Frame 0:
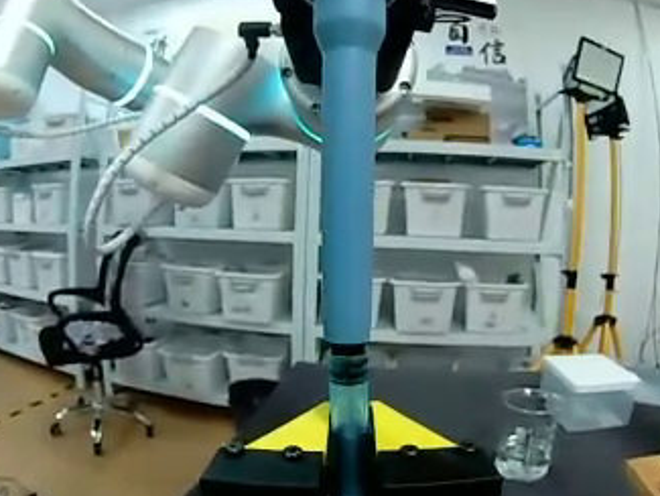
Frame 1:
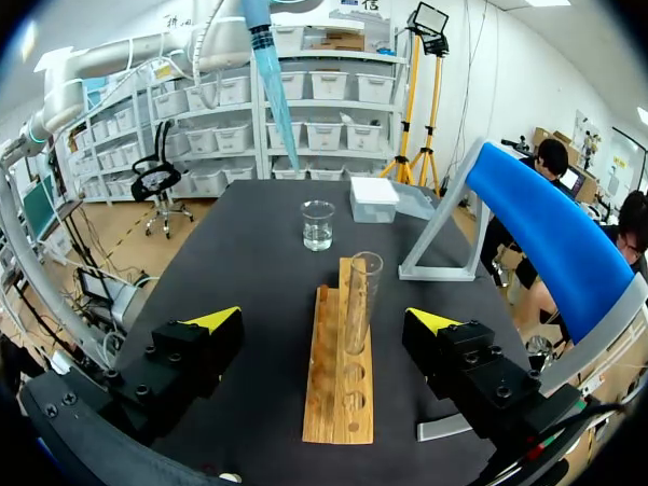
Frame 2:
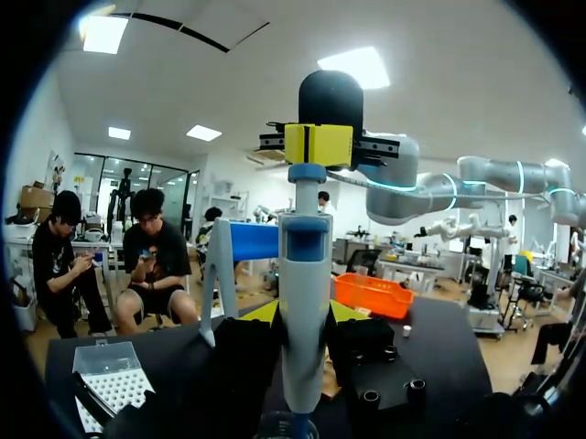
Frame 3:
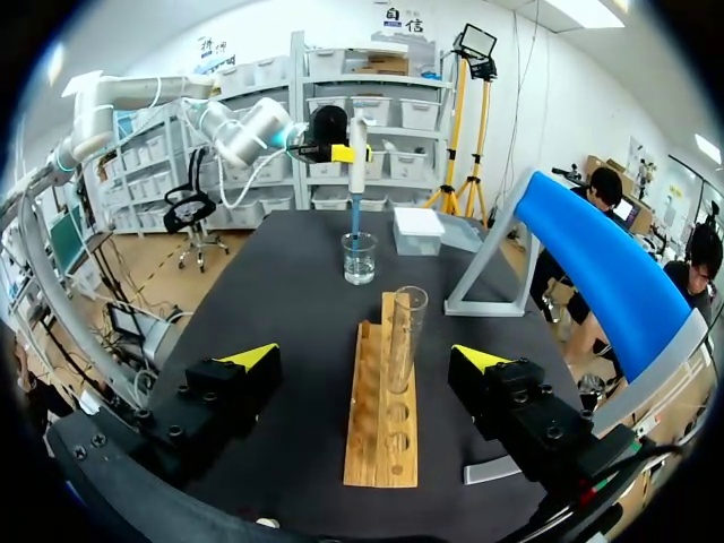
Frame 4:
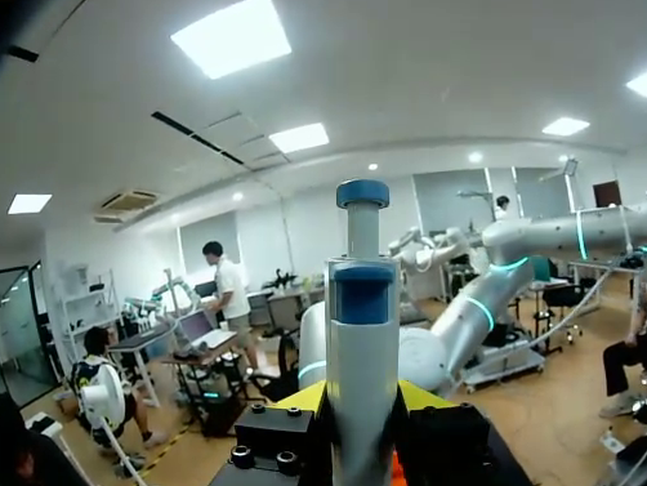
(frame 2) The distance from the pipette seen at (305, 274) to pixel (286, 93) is 2.61 meters.
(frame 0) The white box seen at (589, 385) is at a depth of 0.43 meters.
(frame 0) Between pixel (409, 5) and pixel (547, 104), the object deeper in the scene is pixel (547, 104).
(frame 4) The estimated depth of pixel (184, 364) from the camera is 1.64 meters.
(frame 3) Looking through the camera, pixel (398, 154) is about 1.64 meters away.
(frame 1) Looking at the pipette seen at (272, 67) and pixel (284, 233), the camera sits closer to the pipette seen at (272, 67).
